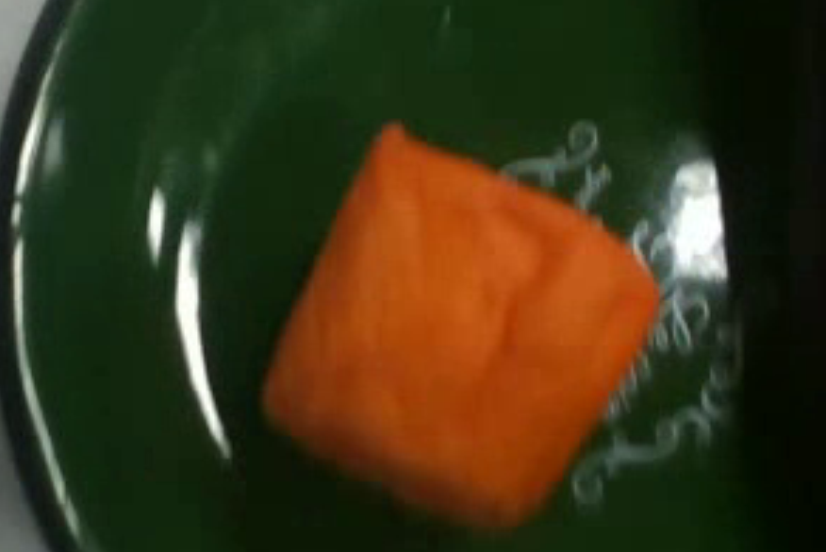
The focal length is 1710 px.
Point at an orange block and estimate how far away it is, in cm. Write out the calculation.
Position in the image: (468, 324)
Edge pixels: (388, 486), (536, 189)
Span in the image = √((536 - 388)² + (486 - 189)²) = 332 px
Real span ≈ 5.2 cm
Distance = focal length × real span / span in the image = 1710 × 5.2 / 332 = 26.8 cm
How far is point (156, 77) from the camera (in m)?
0.31
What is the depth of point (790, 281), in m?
0.31
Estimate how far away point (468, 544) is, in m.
0.31
